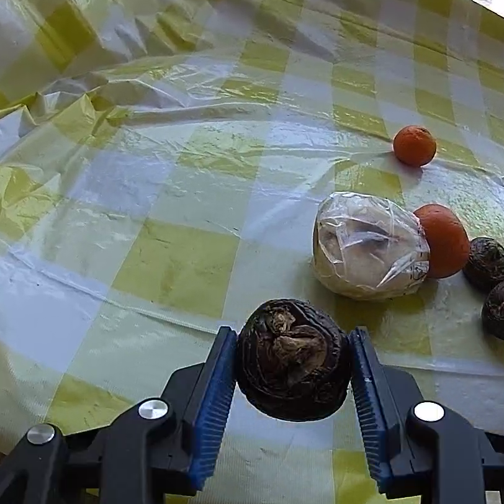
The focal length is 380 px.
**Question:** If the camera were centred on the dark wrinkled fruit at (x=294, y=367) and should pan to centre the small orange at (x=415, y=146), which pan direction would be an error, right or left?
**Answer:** left

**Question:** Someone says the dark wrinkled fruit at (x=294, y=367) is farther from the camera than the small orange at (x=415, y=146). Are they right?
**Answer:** no

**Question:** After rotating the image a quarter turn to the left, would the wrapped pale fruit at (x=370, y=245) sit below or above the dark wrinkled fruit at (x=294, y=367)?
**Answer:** above

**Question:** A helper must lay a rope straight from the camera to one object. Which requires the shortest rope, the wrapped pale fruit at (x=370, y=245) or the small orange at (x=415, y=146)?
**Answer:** the wrapped pale fruit

